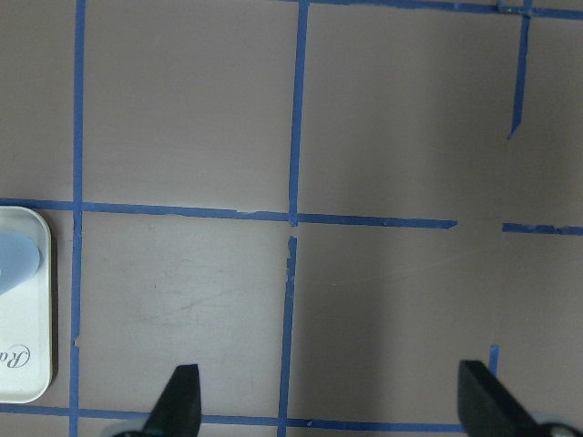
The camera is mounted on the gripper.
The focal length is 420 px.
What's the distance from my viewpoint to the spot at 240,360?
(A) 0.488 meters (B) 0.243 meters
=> (A)
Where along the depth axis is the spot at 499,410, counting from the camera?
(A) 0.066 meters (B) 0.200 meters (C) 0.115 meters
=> (C)
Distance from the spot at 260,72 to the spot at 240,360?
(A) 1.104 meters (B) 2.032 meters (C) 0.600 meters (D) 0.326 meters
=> (D)
